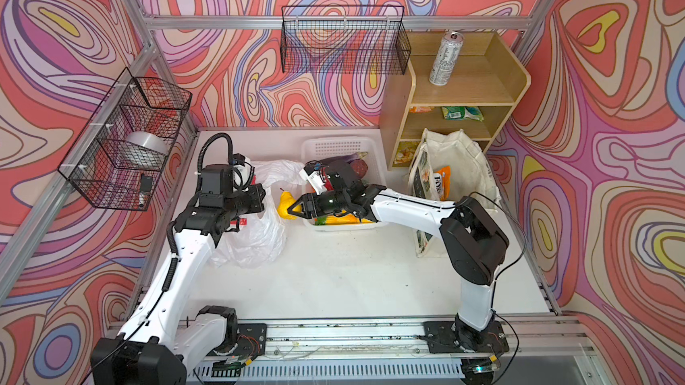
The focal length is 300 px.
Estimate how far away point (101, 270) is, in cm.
74.9
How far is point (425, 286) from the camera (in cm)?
83.9
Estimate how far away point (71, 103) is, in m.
0.663
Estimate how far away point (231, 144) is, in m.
0.661
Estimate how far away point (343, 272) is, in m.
0.861
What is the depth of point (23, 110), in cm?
55.2
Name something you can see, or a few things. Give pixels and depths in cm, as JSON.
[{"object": "silver tape roll", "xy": [150, 140], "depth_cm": 74.9}, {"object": "wooden shelf unit", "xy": [409, 105], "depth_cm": 86.4}]
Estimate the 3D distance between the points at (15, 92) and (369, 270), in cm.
89.9
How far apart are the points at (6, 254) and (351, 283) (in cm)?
73.5
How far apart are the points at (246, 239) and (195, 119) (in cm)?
70.3
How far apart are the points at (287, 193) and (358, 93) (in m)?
0.533
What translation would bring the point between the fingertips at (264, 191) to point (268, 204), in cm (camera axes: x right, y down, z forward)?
1.6, 3.2, -2.3
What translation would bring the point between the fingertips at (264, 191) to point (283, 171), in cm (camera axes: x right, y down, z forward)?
4.8, -5.3, 3.7
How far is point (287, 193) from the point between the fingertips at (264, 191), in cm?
8.3
